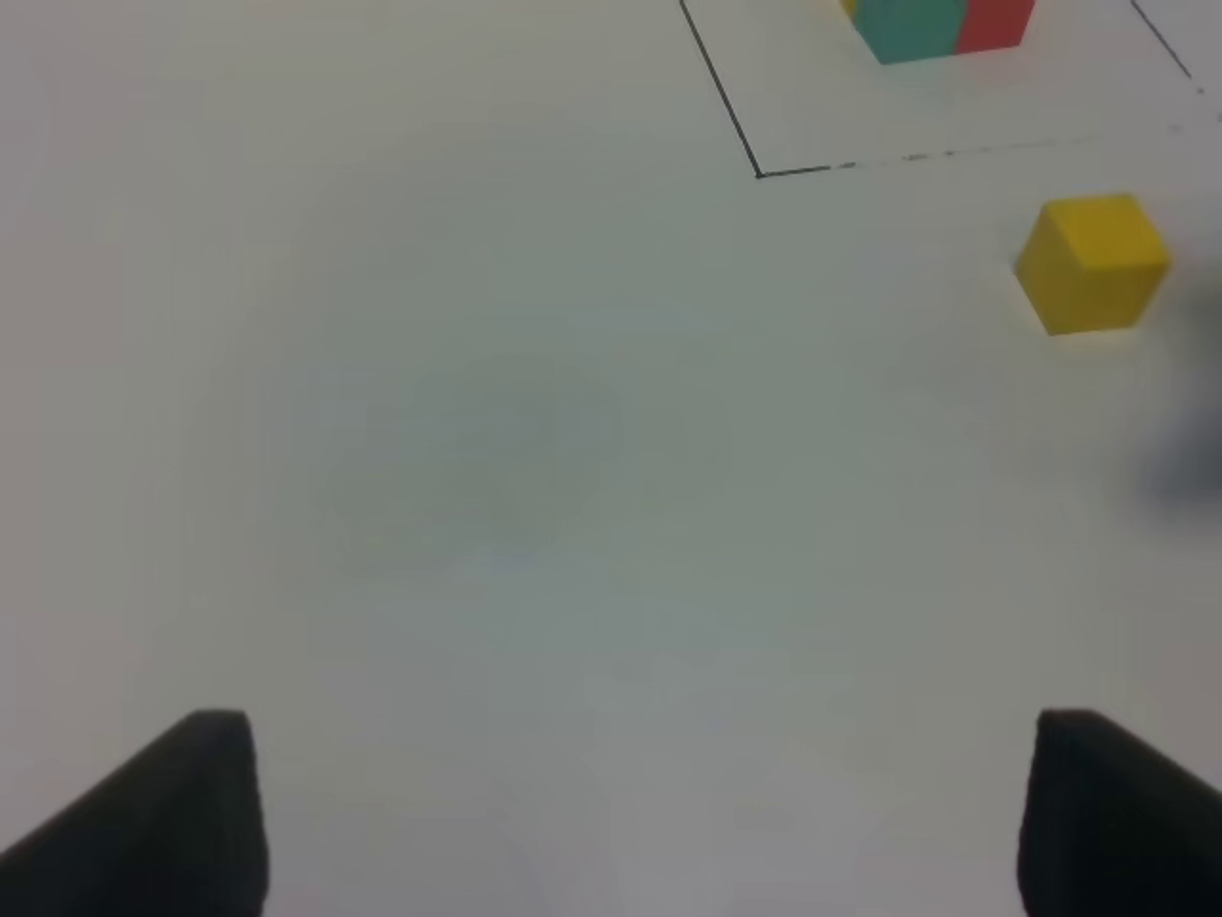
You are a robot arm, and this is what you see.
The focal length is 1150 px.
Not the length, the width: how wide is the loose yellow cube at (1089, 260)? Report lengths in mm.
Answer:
61mm
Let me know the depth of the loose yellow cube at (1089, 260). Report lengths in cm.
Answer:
45.9cm
